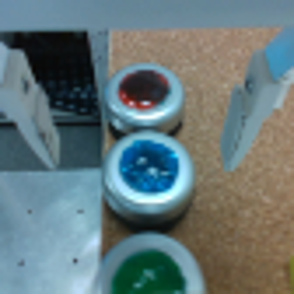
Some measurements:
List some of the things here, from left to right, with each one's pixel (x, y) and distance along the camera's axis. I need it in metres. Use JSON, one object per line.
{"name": "silver metal plate", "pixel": [50, 222], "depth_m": 0.746}
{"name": "black keyboard", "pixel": [61, 61], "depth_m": 1.992}
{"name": "silver jar blue gem", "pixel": [148, 176], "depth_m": 0.253}

